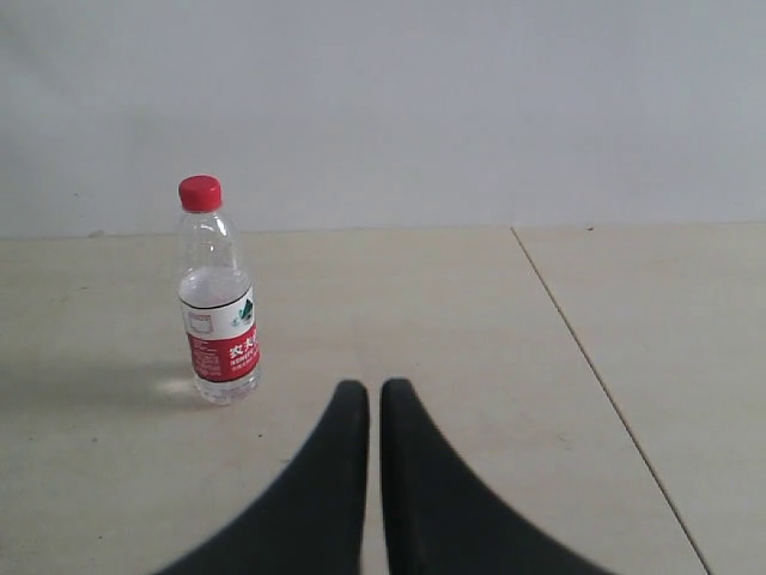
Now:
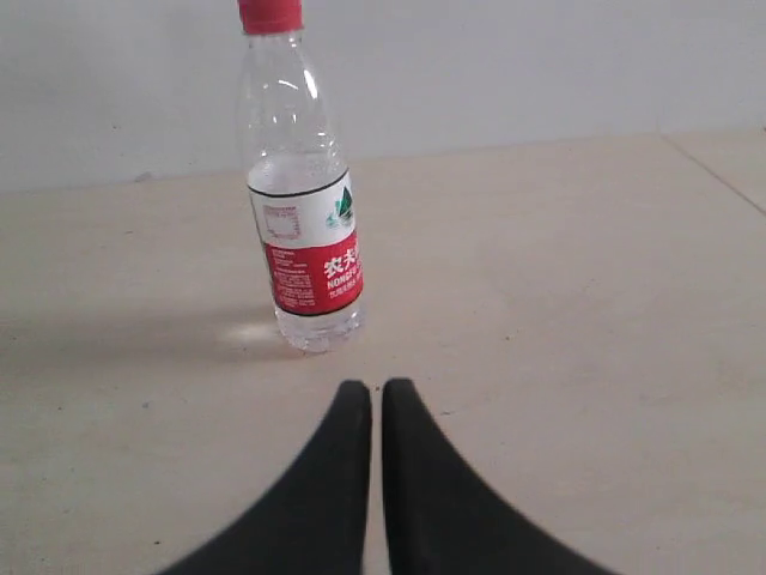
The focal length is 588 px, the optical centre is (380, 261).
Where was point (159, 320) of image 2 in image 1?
[106, 371]
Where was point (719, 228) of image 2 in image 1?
[527, 320]
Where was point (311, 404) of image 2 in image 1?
[213, 445]
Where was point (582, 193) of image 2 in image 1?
[441, 280]
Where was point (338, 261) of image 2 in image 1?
[239, 347]
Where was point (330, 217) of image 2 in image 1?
[235, 320]
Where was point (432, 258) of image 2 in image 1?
[319, 330]
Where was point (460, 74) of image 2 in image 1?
[359, 177]
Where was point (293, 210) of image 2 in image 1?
[209, 317]
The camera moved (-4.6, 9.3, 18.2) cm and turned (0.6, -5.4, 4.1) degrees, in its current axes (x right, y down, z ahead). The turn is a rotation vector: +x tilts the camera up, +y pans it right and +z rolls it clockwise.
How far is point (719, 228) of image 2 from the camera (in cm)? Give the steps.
Match in image 1: (527, 320)
Lens distortion: small
Without the rotation = (527, 320) rotated by (-0.6, 5.4, -4.1) degrees = (592, 315)
Parallax in x = 592 - 719 = -127 px
Pixels from centre = 592 - 380 = 212 px
Depth = (focal length × move right - pixels from centre × move ahead) / parallax = (588 × (-4.6) - 212 × 18.2) / (-127) = (-2704.8 - 3858.4) / (-127) = -6563.2 / (-127) = 51.7 cm
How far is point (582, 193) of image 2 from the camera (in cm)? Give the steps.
Match in image 1: (441, 280)
Lens distortion: small
Without the rotation = (441, 280) rotated by (-0.6, 5.4, -4.1) degrees = (499, 280)
Parallax in y = 280 - 193 = 87 px
Pixels from centre = 280 - 261 = 19 px
Depth = (focal length × move down - pixels from centre × move ahead) / parallax = (588 × 9.3 - 19 × 18.2) / 87 = (5468.4 - 345.8) / 87 = 5122.6 / 87 = 58.9 cm
